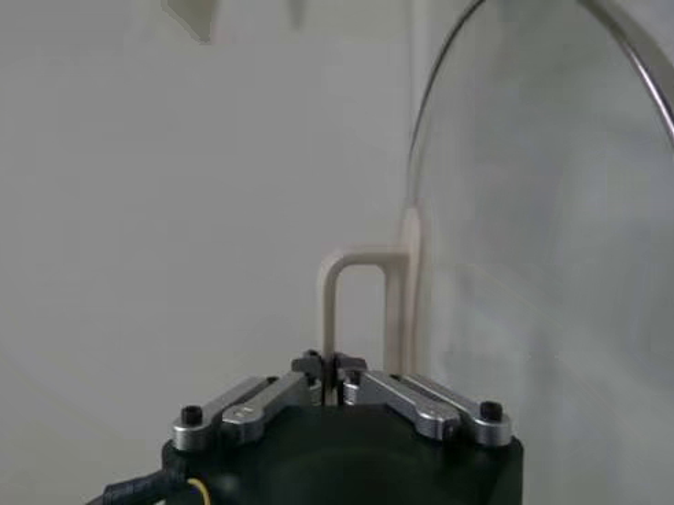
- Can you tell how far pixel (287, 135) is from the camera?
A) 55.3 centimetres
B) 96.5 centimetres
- A
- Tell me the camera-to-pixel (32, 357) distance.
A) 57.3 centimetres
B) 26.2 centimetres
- A
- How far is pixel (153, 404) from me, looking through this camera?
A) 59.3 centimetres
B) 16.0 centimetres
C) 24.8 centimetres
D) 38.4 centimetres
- A
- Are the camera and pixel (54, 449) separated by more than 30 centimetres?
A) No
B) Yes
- B
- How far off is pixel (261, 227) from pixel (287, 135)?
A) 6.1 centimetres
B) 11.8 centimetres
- B
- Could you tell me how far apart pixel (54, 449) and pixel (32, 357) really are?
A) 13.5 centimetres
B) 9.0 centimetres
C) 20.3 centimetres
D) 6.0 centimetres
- A
